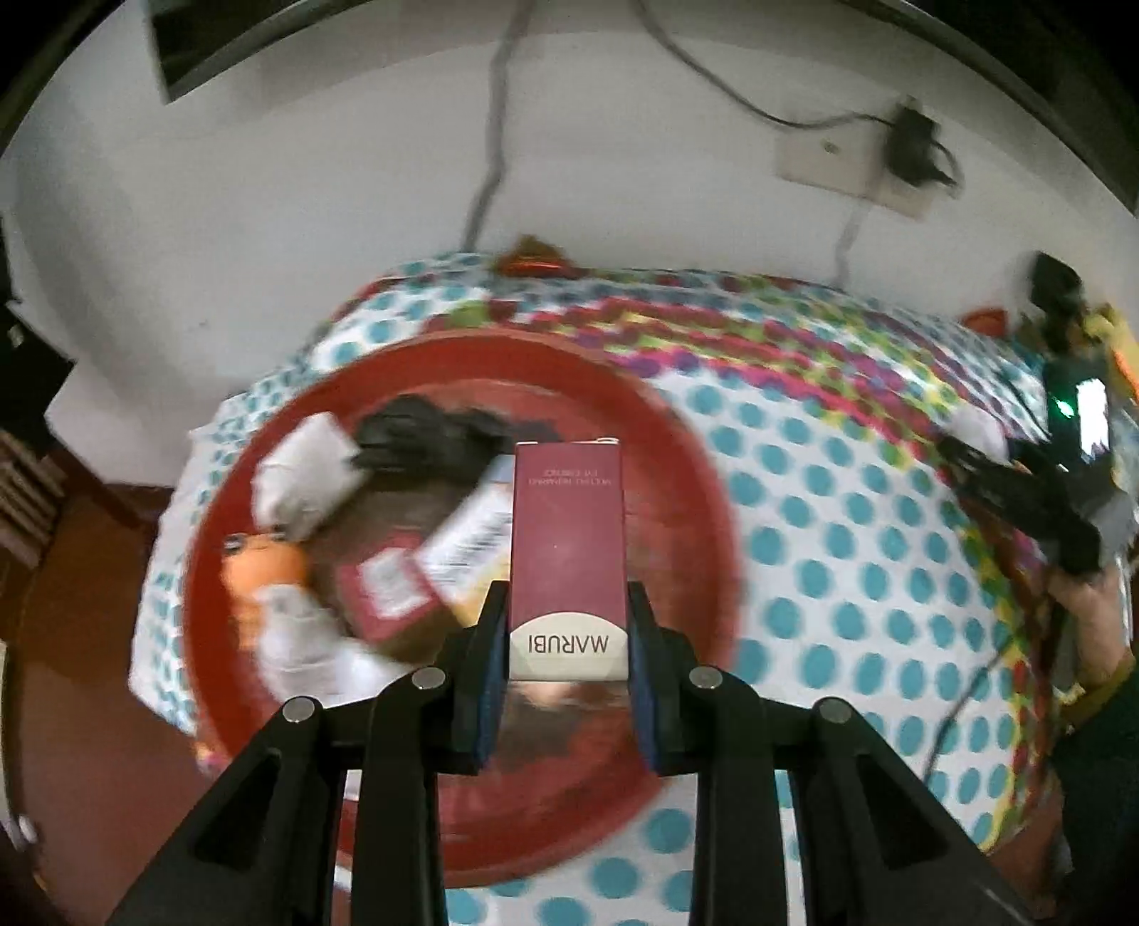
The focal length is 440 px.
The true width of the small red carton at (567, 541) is 2.7 cm.
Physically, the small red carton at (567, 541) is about 5.9 cm in length.
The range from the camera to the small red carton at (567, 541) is 10.4 cm.
